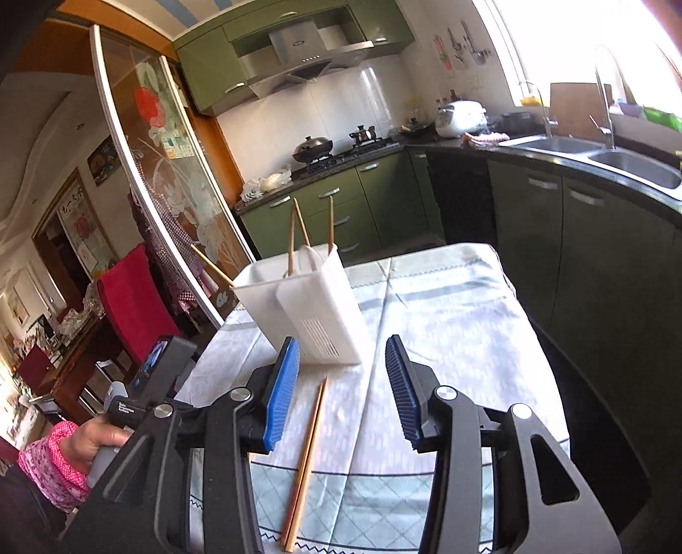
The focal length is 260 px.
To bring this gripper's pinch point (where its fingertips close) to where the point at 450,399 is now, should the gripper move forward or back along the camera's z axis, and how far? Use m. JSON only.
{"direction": "back", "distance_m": 0.057}

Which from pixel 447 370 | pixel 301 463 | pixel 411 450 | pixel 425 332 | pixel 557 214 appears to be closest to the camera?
pixel 411 450

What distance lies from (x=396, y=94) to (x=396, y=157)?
849 millimetres

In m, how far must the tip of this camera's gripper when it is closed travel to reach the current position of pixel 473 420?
0.077

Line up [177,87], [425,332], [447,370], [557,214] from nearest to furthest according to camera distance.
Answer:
[447,370] < [425,332] < [557,214] < [177,87]

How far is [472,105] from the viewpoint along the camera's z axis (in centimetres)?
113.8

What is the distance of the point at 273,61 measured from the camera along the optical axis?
1.588 metres

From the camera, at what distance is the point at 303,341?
0.346m

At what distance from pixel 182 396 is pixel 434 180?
1591mm

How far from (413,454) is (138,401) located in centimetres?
27.3

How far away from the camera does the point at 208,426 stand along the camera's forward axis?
0.061 meters

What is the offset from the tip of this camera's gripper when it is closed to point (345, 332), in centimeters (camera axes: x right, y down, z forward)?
(0.7, 2.5, 18.6)

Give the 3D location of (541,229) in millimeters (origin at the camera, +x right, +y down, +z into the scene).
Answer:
(706, -180, 702)

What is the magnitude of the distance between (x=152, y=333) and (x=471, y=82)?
2.375 metres

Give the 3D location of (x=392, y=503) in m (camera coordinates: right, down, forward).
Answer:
(0.051, 0.210, 0.178)

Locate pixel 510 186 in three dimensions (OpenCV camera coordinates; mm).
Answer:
(641, -358, 786)

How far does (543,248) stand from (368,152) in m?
1.335

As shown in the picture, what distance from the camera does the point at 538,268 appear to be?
2.627 feet

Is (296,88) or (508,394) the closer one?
(508,394)

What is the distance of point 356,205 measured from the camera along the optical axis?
180.4 cm

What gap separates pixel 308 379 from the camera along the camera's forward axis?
0.358 m

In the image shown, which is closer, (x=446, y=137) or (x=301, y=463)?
(x=301, y=463)

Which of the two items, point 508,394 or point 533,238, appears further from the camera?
point 533,238

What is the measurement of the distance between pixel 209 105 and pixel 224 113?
40.1 cm

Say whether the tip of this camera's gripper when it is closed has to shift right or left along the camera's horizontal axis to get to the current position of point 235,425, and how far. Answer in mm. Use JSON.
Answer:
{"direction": "left", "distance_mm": 31}

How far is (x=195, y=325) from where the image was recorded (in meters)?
2.093

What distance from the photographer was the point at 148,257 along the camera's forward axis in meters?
1.148
